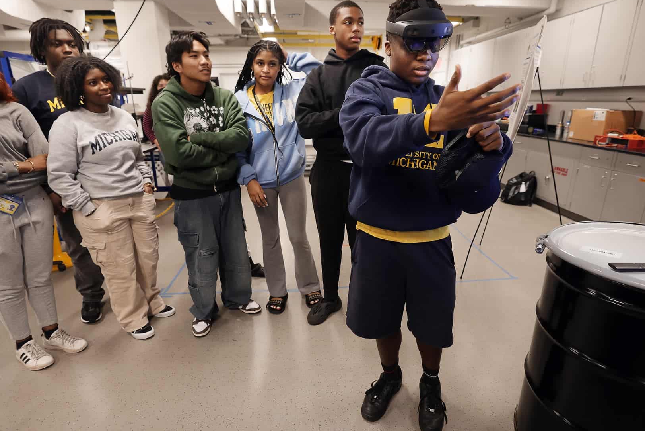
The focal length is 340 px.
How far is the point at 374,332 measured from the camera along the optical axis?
4.19 feet

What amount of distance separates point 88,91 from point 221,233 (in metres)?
0.96

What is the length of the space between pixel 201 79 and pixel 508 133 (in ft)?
4.68

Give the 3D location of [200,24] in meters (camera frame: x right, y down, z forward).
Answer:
(-1.94, -3.04, 5.36)

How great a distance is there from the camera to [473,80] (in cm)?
661

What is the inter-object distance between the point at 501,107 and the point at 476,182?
279mm

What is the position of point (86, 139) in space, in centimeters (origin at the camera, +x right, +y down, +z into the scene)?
(-116, -38, 166)

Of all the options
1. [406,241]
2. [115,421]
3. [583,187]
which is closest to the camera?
[406,241]

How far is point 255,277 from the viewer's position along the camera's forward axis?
2696mm

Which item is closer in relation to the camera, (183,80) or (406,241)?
(406,241)

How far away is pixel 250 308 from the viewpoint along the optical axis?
220 centimetres

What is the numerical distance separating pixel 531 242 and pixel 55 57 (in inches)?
155

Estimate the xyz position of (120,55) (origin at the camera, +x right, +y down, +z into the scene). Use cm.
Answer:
(-306, -242, 510)

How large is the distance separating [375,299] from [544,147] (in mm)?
4323

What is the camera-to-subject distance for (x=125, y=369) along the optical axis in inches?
69.8

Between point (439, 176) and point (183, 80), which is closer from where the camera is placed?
point (439, 176)

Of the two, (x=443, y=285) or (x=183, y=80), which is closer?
(x=443, y=285)

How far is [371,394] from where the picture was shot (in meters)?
1.49

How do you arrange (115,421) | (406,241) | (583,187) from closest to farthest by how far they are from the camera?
(406,241) < (115,421) < (583,187)

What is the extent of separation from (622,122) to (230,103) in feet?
14.5

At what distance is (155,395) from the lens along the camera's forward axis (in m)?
1.61

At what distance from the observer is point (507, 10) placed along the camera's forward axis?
5.26 meters

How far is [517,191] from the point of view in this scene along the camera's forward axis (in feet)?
14.8
